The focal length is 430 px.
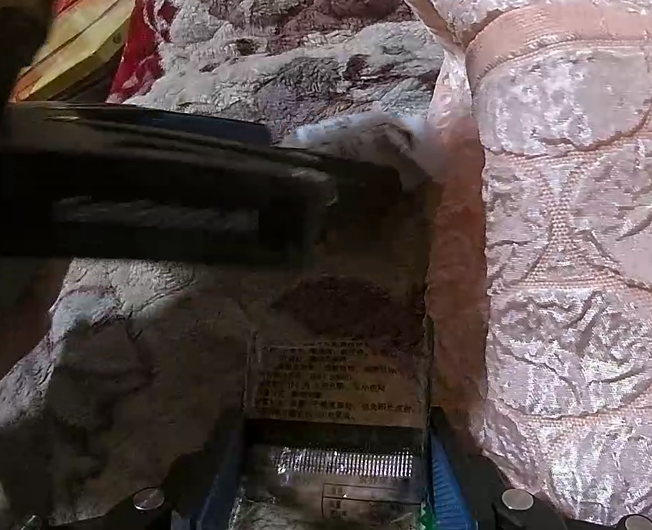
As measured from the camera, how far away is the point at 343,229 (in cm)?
15.9

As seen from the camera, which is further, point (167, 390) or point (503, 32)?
point (167, 390)

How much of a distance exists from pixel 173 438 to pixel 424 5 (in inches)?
6.65

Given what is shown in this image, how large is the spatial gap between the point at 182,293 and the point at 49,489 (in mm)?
98

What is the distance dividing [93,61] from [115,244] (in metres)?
0.482

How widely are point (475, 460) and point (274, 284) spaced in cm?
9.5

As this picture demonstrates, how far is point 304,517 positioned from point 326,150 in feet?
0.399

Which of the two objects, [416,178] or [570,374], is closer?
[570,374]

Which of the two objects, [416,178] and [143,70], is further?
[143,70]

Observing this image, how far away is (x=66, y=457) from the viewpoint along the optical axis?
13.5cm

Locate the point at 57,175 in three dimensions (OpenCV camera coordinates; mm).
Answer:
(-44, -16, 59)

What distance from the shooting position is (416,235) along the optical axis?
148 millimetres

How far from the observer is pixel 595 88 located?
0.060 metres

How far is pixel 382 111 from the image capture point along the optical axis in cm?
19.6

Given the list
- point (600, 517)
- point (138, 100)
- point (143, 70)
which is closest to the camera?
point (600, 517)

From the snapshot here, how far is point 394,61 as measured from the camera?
20.4cm

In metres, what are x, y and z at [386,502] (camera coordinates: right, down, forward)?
(0.016, 0.062, 0.100)

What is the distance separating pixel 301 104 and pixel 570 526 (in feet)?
0.685

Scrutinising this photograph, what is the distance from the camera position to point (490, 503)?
0.068 metres

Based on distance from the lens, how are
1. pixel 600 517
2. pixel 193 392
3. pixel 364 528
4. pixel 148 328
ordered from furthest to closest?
1. pixel 148 328
2. pixel 193 392
3. pixel 364 528
4. pixel 600 517

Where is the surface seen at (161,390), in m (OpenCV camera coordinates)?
(-0.060, 0.044, 0.143)

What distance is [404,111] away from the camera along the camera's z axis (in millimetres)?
190

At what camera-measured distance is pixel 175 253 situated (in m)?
0.077
